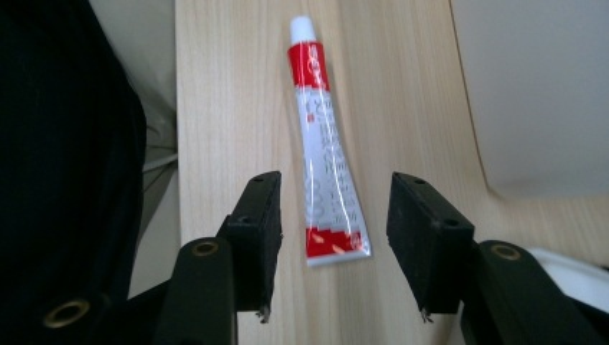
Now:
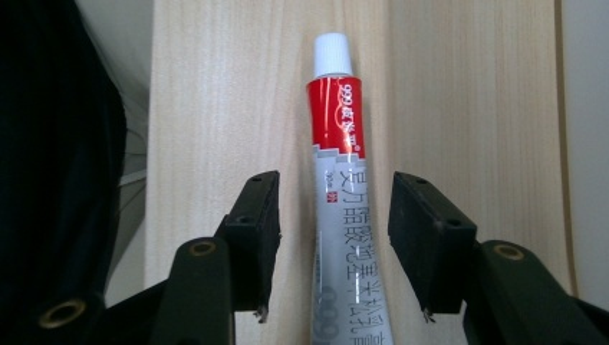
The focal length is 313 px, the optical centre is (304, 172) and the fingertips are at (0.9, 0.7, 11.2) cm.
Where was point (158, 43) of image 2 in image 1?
[180, 40]
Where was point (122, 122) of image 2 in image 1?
[143, 120]
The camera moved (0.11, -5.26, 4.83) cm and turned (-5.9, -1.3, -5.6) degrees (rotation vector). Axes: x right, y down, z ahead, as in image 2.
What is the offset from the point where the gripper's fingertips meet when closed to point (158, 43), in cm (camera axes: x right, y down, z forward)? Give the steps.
Same point in image 1: (180, 40)
Lens distortion: small
With the camera's turn undone = (180, 40) rotated by (5.9, 1.3, 5.6) degrees = (197, -10)
Disparity in y = -10 - 43 = -53 px
Pixels from centre = -10 - 172 = -182 px
Depth = (focal length * move down - pixels from centre * move ahead) / disparity = (313 * (-5.26) - (-182) * 4.83) / (-53) = (-1646.38 - (-879.06)) / (-53) = -767.32 / (-53) = 14.5 cm
Right of the camera = (x - centre x) * depth / focal length = (158 - 304) * 14.5 / 313 = -6.8 cm
Down from the camera = (y - centre y) * depth / focal length = (43 - 172) * 14.5 / 313 = -6.0 cm
Offset = (right, down, depth) - fingertips = (-6.8, -6.0, 14.5) - (0.9, 0.7, 11.2) = (-7.7, -6.7, 3.3) cm
Between the fingers? no
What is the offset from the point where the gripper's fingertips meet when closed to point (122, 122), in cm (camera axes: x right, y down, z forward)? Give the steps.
Same point in image 1: (143, 120)
Lens distortion: small
With the camera's turn undone = (143, 120) rotated by (5.9, 1.3, 5.6) degrees = (155, 71)
Disparity in y = 71 - 122 = -51 px
Pixels from centre = 71 - 172 = -101 px
Depth = (focal length * move down - pixels from centre * move ahead) / disparity = (313 * (-5.26) - (-101) * 4.83) / (-51) = (-1646.38 - (-487.83)) / (-51) = -1158.55 / (-51) = 22.7 cm
Right of the camera = (x - centre x) * depth / focal length = (122 - 304) * 22.7 / 313 = -13.2 cm
Down from the camera = (y - centre y) * depth / focal length = (122 - 172) * 22.7 / 313 = -3.6 cm
Offset = (right, down, depth) - fingertips = (-13.2, -3.6, 22.7) - (0.9, 0.7, 11.2) = (-14.1, -4.3, 11.5) cm
Between the fingers? no
